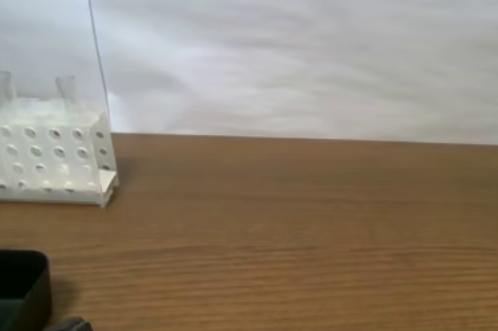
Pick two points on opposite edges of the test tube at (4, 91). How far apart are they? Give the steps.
True span ≈ 3.5 cm
Edge pixels: (0, 72), (8, 108)
Span in the image = √((8 − 0)² + (108 − 72)²) = 37 px
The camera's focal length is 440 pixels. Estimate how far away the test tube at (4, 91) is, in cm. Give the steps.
Distance from the camera = focal length × true span / span in the image = 440 × 3.5 / 37 = 41.6 cm
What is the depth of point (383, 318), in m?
0.345
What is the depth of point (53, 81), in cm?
56.3
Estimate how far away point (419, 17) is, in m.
0.556
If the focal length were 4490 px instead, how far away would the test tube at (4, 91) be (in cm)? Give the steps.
Distance from the camera = focal length × true span / span in the image = 4490 × 3.5 / 37 = 424.7 cm
